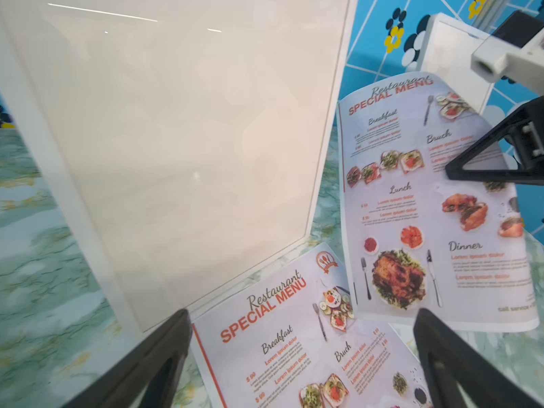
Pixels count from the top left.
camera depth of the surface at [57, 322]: 242 millimetres
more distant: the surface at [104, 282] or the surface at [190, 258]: the surface at [190, 258]
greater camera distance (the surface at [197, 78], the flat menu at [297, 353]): the flat menu at [297, 353]
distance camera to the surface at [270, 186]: 248 millimetres
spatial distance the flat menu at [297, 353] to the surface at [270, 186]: 174 millimetres
